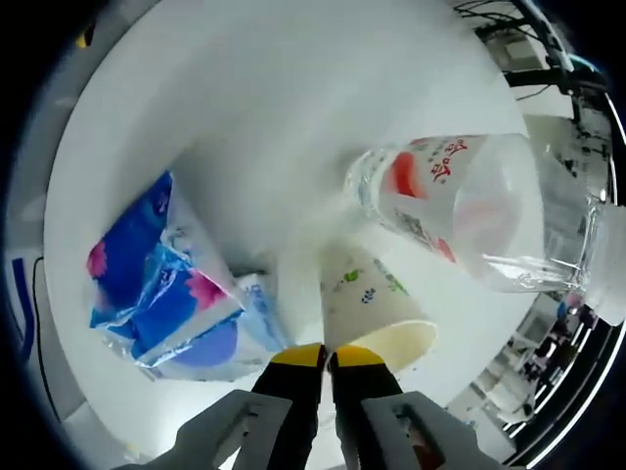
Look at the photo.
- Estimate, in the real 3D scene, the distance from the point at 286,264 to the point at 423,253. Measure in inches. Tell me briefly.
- About 5.5 inches, straight-line.
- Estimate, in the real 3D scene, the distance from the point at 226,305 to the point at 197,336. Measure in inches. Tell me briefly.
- About 1.5 inches, straight-line.
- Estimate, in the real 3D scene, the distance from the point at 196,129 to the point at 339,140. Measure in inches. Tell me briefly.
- About 4.3 inches, straight-line.
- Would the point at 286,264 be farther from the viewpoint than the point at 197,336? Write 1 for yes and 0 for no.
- 1
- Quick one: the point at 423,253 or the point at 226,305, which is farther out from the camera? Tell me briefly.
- Probably the point at 423,253.
